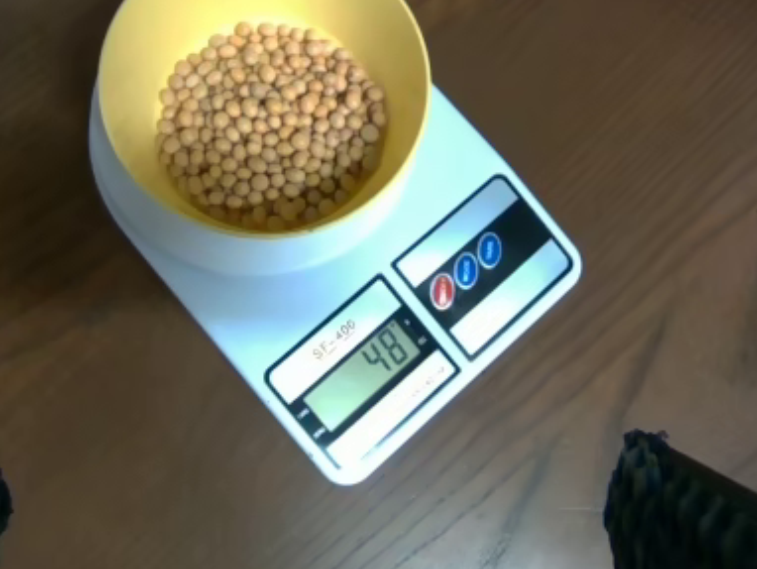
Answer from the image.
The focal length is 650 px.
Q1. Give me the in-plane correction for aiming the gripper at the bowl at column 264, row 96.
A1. left: 1.9 cm; up: 1.4 cm

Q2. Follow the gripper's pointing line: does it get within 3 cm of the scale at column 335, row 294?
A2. no

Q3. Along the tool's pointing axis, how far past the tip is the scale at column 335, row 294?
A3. approximately 17.1 cm

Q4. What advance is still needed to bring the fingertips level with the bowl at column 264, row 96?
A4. approximately 19.8 cm

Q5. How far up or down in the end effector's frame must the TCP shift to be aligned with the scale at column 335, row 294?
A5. down: 6.5 cm

